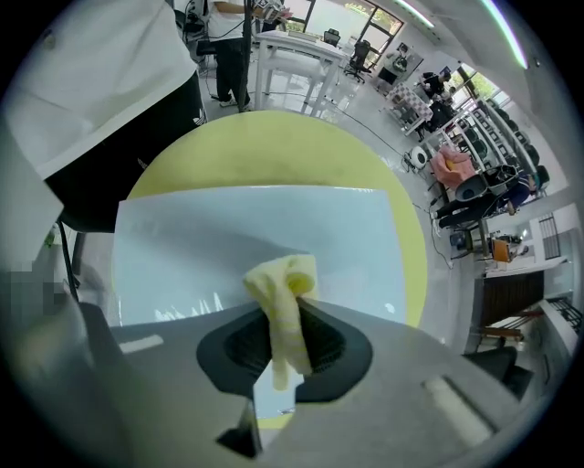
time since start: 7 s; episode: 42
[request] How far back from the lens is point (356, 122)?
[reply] I'd say 151.8 centimetres.
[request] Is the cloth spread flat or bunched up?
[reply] The cloth is bunched up between the gripper's jaws.
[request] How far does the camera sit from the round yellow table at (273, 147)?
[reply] Around 20.2 centimetres.
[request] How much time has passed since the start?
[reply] 7 seconds
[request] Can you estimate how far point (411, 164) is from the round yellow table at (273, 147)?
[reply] Straight line: 252.6 centimetres.
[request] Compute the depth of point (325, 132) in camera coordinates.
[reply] Maybe 23.8 centimetres.
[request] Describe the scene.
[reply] A gripper with dark jaws holds a pale yellow cloth over a glossy white board on a yellow table. Behind it is a bright, busy room with people, desks, chairs and shelving. A person in a white top and dark trousers stands close by on the left.
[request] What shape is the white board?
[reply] Roughly rectangular
